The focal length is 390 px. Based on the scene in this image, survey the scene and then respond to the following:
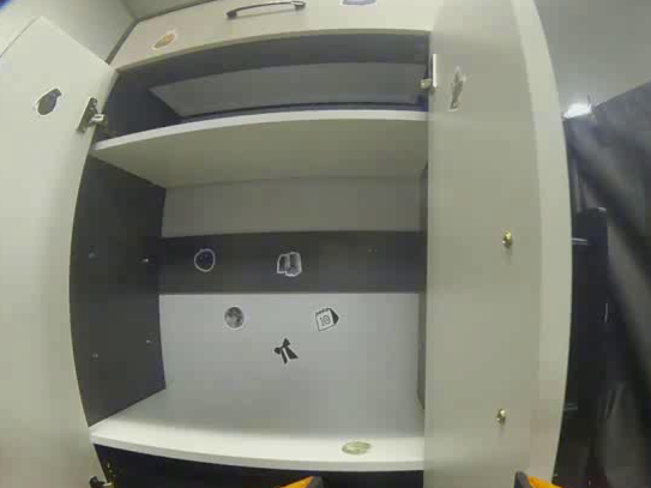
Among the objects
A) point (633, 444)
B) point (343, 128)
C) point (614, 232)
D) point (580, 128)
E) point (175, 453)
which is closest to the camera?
point (175, 453)

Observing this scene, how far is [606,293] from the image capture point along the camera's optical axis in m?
0.877

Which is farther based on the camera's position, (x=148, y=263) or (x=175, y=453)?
(x=148, y=263)

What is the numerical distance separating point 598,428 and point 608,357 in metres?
0.252

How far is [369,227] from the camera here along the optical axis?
0.690 meters

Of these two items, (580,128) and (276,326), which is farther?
(580,128)

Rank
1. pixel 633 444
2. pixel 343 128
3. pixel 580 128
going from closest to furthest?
pixel 343 128 → pixel 633 444 → pixel 580 128

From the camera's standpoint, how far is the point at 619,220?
854 millimetres

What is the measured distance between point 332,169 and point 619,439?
1065 millimetres

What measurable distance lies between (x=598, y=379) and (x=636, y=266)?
0.403 meters

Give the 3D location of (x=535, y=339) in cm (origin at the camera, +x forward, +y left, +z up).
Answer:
(13.0, -8.3, -4.1)

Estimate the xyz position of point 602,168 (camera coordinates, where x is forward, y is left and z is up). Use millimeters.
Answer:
(940, -821, 320)

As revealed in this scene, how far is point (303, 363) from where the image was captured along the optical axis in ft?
2.145

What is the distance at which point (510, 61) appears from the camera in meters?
0.168

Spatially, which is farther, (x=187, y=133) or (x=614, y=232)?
(x=614, y=232)

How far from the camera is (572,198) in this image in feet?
3.539

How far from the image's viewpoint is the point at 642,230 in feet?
2.492

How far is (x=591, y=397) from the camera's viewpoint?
0.819 meters

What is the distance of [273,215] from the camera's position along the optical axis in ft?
2.342

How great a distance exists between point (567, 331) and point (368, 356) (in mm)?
555

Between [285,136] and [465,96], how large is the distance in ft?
1.054

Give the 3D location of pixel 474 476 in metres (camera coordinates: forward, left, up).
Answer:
(0.180, -0.087, -0.162)

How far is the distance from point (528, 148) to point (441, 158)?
0.201m
